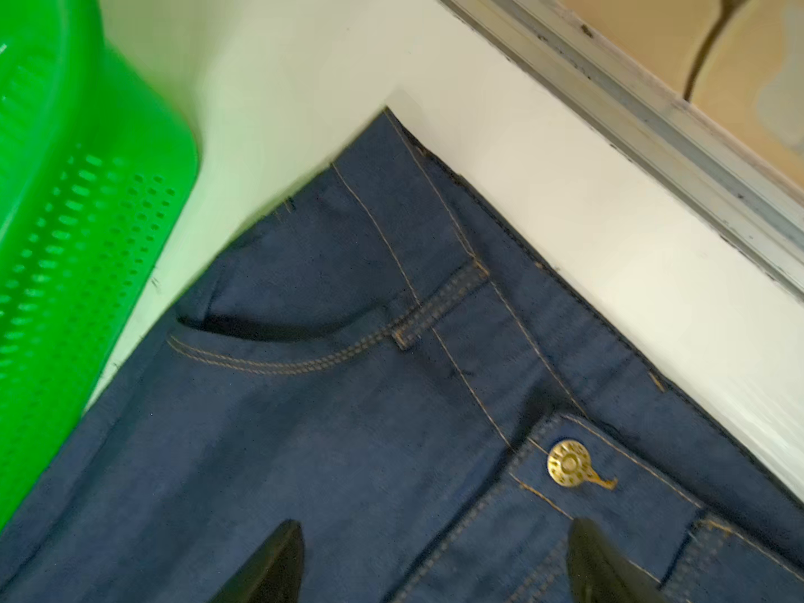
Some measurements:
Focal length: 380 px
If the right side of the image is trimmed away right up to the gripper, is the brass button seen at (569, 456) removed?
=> Yes.
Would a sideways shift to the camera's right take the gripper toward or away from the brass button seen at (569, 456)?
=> Toward.
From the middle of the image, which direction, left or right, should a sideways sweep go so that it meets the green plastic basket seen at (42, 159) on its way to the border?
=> Left.
